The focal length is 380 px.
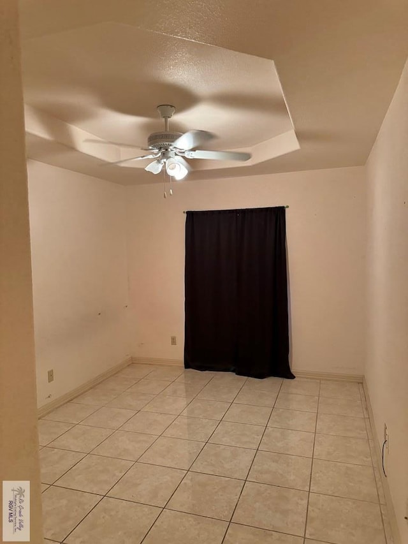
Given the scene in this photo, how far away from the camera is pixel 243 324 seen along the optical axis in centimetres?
456

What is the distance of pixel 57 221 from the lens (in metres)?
3.77

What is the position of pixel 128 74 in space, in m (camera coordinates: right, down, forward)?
(-0.43, -1.12, 2.19)

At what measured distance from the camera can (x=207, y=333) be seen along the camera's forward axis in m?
4.73

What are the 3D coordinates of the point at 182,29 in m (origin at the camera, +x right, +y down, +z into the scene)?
(-0.08, -0.90, 1.43)

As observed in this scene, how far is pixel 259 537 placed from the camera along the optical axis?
2.00 metres

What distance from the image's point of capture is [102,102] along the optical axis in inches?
102

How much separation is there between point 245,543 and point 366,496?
0.84m

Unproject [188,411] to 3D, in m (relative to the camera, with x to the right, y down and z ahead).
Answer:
(-0.15, 1.30, 3.58)

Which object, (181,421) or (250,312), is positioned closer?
(181,421)

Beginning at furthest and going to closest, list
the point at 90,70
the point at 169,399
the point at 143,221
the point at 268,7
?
the point at 143,221 > the point at 169,399 > the point at 90,70 > the point at 268,7

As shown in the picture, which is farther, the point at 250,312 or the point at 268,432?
the point at 250,312

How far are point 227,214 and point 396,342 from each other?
9.25ft

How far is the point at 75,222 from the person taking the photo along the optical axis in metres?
4.03

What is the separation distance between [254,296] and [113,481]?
255cm

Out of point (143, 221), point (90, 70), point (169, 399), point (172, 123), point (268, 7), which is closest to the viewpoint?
point (268, 7)

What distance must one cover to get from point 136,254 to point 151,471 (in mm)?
2913

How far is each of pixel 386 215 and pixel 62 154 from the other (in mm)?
2622

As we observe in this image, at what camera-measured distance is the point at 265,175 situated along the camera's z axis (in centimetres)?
440

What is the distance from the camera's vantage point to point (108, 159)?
12.1ft

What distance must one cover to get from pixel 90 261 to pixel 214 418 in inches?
84.2

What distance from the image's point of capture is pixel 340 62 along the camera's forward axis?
1706 millimetres

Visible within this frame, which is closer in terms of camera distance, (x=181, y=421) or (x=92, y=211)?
(x=181, y=421)
